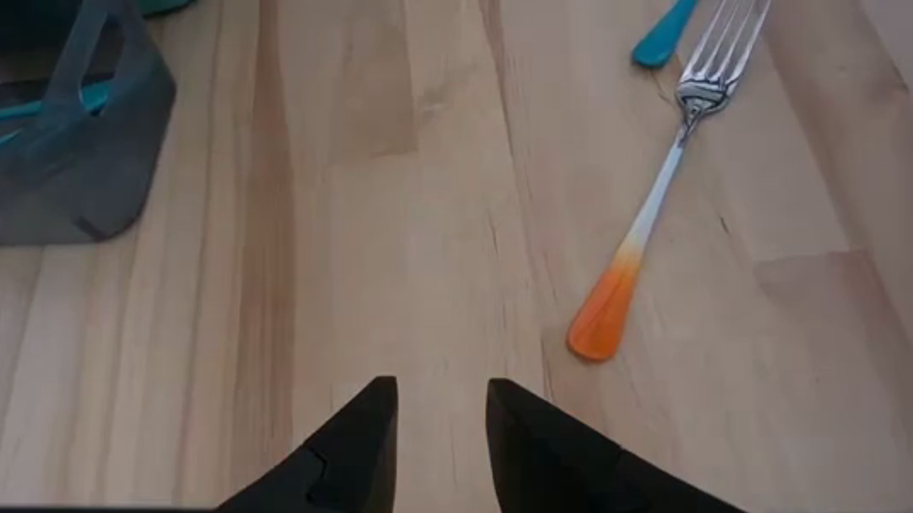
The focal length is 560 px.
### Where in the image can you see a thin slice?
Thin slice not found.

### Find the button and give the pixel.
Not in this picture.

